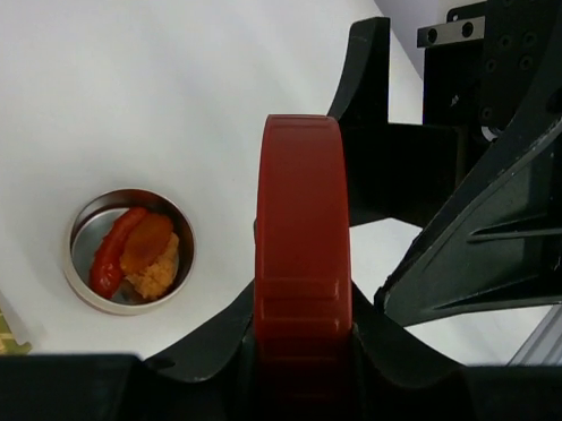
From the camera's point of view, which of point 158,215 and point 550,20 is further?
point 158,215

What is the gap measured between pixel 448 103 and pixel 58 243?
36.6 centimetres

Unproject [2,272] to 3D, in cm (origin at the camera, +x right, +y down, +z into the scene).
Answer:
(-24.3, 5.4, 39.2)

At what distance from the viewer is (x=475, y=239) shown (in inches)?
5.08

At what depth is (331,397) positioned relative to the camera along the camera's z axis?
9.5 centimetres

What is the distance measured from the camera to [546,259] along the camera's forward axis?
0.15 metres

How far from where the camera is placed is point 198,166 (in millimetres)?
509

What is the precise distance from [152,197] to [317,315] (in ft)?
1.18

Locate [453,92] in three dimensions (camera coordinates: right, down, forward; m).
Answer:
(0.082, -0.056, 0.208)

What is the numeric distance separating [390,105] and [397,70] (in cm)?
7.7

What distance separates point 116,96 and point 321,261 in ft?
1.51

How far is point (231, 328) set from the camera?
0.308ft

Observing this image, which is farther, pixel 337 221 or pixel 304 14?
pixel 304 14

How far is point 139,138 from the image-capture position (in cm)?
48.8

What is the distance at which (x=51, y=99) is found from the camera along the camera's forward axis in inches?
18.08

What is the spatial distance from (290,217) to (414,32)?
0.77 meters

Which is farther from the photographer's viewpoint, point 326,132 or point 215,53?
point 215,53

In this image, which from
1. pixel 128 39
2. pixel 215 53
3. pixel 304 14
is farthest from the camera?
pixel 304 14

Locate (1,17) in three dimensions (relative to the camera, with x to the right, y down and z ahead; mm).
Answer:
(-284, -196, 464)

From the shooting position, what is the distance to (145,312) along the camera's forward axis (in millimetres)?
428

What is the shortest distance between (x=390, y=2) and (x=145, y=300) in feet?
2.14

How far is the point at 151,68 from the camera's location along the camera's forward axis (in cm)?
52.2

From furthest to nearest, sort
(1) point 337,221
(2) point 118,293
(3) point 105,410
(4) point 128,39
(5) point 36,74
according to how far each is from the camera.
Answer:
1. (4) point 128,39
2. (5) point 36,74
3. (2) point 118,293
4. (1) point 337,221
5. (3) point 105,410
